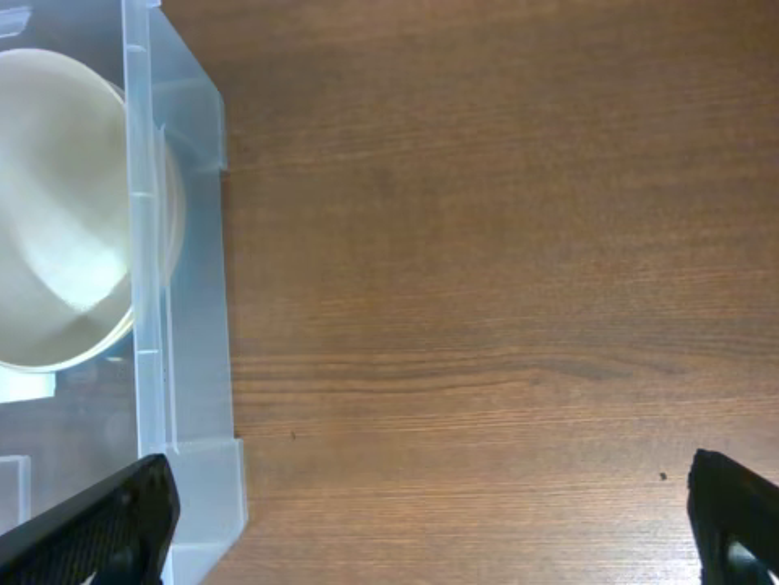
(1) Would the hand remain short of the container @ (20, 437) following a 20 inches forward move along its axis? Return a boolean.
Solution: false
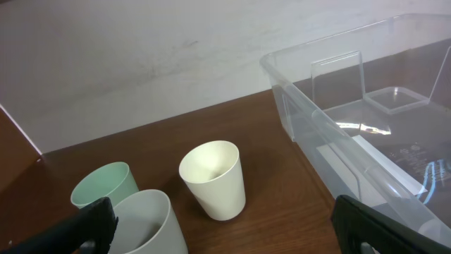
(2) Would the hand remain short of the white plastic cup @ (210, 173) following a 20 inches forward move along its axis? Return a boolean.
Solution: false
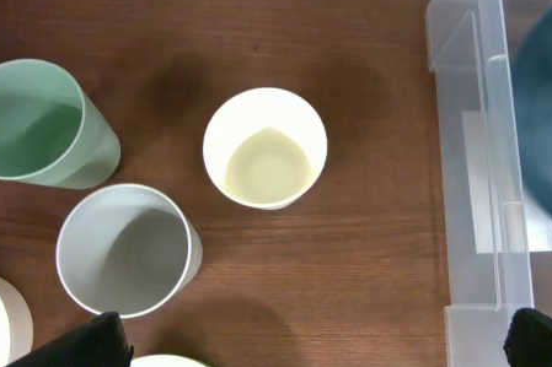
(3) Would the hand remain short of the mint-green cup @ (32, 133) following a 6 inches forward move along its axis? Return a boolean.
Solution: true
